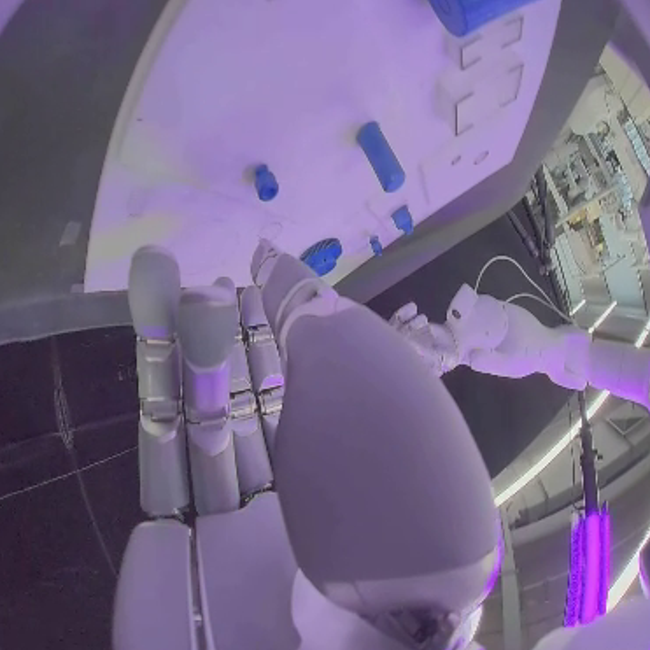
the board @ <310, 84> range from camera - 107 mm
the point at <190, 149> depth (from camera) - 104 mm
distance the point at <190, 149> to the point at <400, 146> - 168 mm
